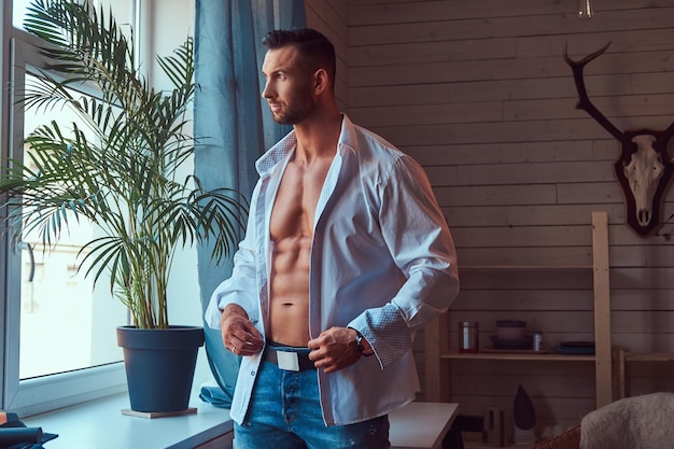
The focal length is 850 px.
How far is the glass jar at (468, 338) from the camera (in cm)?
378.3
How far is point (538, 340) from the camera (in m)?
3.74
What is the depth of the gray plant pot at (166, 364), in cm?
223.8
